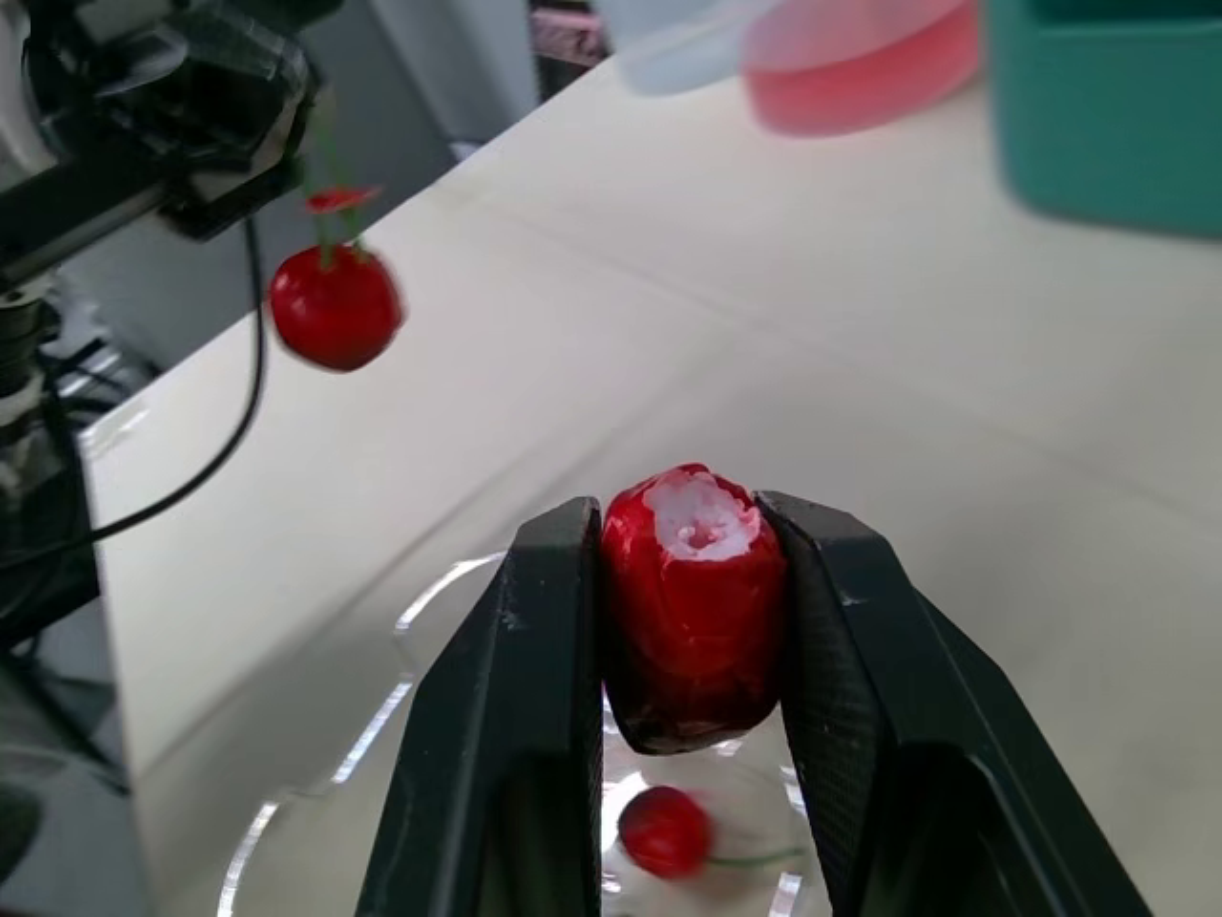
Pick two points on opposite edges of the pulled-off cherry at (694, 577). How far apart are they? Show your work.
Actual span ≈ 3.1 cm
Edges: (690, 465), (700, 747)
Apparent span = √((700 - 690)² + (747 - 465)²) = 282 px
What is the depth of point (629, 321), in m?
0.455
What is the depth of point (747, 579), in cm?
7.5
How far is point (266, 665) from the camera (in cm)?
37.9
